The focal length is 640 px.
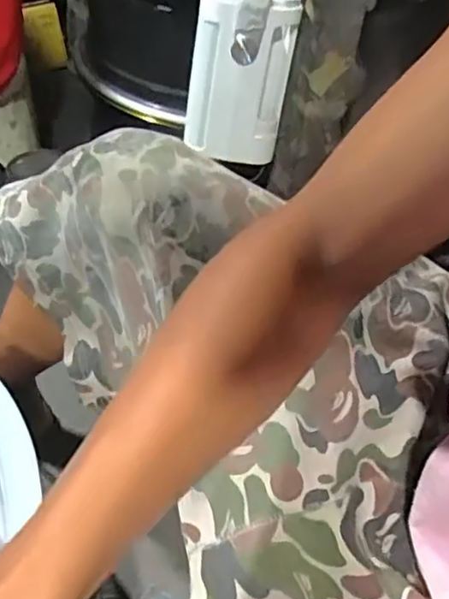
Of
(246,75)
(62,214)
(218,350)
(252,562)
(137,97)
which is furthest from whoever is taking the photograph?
(137,97)

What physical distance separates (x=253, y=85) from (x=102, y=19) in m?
0.496

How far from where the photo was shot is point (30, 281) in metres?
0.518

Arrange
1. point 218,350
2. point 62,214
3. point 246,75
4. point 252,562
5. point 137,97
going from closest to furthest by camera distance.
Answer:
point 218,350, point 252,562, point 62,214, point 246,75, point 137,97

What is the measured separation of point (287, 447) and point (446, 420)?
10.5 cm

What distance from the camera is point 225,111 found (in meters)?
0.646

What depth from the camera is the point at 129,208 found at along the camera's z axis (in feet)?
1.396

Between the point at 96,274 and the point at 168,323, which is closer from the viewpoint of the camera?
the point at 168,323

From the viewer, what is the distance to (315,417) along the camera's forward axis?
17.41 inches

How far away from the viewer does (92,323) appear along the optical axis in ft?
1.694

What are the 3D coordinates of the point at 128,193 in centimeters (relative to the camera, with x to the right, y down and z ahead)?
(-6.5, -7.1, 42.4)

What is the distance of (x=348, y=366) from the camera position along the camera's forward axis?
1.471ft

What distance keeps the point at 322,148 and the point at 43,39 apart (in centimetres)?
98.2

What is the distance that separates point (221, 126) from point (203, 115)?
22 millimetres

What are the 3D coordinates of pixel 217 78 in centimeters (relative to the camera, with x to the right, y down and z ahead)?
(-0.9, -21.7, 62.6)

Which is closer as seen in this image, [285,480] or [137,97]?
[285,480]

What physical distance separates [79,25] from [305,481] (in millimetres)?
1388

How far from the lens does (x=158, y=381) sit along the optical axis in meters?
0.299

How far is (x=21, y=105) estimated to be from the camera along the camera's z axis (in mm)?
987

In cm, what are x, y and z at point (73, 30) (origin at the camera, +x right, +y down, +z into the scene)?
(-37.5, -66.6, 154.3)

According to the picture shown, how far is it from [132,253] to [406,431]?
211 millimetres

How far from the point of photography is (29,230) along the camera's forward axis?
19.55 inches
